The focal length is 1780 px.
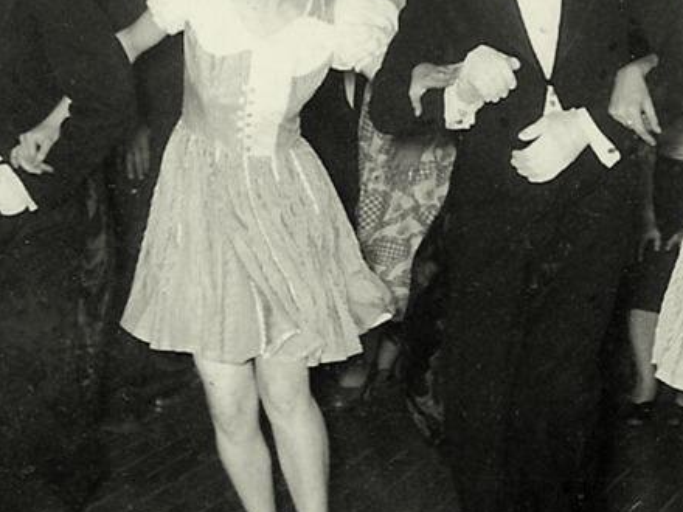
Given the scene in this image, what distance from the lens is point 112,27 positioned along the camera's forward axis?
3.86 meters

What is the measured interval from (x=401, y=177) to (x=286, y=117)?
4.93 ft

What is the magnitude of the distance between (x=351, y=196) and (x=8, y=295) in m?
1.11

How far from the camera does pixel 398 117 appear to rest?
3.24 m

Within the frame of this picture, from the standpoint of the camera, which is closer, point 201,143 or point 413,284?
point 201,143

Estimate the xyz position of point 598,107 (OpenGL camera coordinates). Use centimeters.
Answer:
(46, 27, -317)

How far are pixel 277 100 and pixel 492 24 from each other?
43cm

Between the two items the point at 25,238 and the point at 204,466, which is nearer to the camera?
the point at 25,238

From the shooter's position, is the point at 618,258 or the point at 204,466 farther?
the point at 204,466

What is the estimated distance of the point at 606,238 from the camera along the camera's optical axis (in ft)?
10.6

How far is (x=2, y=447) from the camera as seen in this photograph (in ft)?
11.7

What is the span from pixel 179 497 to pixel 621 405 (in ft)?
4.36

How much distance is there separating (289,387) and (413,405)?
1115 millimetres

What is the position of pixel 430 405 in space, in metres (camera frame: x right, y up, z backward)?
(0.22, -0.37, -4.40)

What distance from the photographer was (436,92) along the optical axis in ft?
10.4

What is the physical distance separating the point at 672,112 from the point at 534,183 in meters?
0.29

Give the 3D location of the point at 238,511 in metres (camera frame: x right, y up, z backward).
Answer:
(-0.24, -0.58, -4.08)

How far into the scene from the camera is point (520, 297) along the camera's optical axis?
324 cm

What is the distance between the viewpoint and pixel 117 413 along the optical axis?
189 inches

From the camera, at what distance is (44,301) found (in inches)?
140

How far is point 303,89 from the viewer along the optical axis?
3.35 metres
